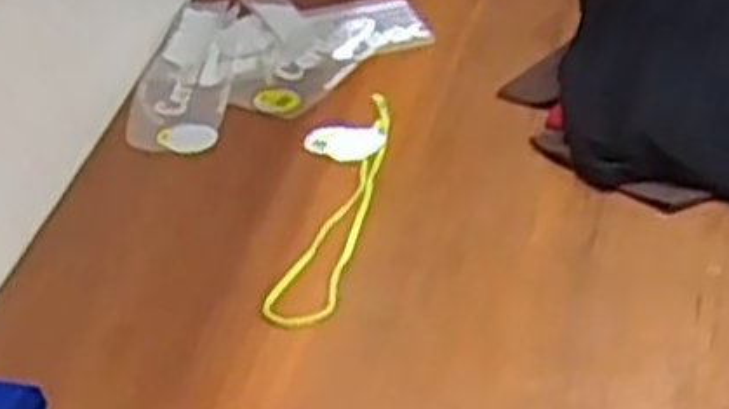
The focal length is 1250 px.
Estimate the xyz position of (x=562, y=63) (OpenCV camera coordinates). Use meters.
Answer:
(0.201, -0.144, 1.300)

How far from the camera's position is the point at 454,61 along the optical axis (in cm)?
139.0

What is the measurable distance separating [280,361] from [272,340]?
25 millimetres

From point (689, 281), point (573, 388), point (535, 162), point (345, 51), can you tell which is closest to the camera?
point (573, 388)

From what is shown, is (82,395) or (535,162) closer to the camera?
(82,395)

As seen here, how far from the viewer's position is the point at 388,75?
1347 mm

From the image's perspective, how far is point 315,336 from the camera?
0.989 metres

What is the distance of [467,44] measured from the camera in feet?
4.671

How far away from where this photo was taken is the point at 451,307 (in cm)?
102.3

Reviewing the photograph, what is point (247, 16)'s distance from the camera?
146.3 centimetres

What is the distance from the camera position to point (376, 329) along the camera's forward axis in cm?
99.5

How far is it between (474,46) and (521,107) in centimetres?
18.6

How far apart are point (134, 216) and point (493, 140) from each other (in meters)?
0.349

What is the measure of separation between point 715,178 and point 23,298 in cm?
62.4

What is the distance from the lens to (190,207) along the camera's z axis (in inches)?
46.19

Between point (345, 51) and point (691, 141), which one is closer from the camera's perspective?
point (691, 141)

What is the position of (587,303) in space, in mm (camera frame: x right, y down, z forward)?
(180, 81, 1030)

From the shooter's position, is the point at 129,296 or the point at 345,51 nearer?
the point at 129,296

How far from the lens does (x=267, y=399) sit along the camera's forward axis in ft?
3.144

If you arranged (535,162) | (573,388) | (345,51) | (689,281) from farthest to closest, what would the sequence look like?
(345,51) → (535,162) → (689,281) → (573,388)

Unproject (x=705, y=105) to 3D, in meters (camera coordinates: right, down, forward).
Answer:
(0.308, -0.090, 1.166)

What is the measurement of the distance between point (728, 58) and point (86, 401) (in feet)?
2.204

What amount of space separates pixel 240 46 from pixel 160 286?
0.436 metres
